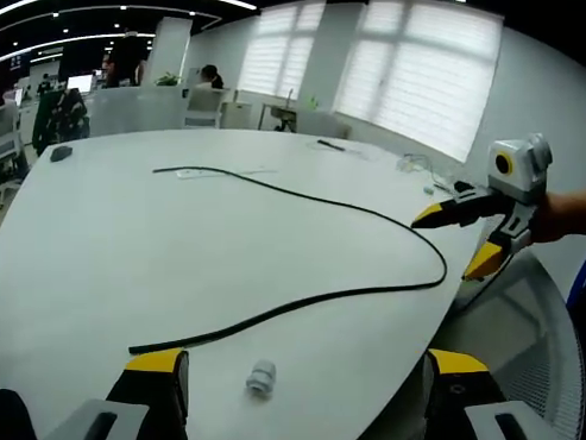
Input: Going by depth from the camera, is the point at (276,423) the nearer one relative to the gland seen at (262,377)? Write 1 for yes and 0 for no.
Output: 1
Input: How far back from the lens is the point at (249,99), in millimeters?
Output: That's 4316 mm.
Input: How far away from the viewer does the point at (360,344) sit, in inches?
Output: Around 10.2 in.
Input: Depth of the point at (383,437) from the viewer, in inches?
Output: It's about 6.3 in away.
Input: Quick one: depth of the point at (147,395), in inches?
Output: That's 2.3 in.
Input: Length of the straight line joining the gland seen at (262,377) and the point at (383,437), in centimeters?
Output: Around 13.4 cm, point to point.
